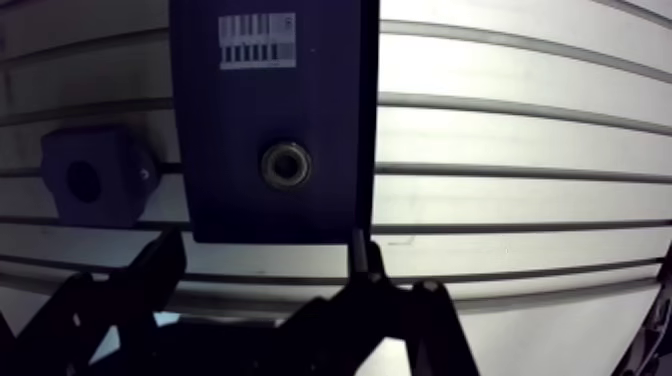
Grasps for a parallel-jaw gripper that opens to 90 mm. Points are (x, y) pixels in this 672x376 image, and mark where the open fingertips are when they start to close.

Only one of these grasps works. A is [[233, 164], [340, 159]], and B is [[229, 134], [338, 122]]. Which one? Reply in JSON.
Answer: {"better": "A", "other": "misses"}

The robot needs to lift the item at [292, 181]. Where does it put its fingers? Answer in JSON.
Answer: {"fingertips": [[248, 151], [326, 177]]}

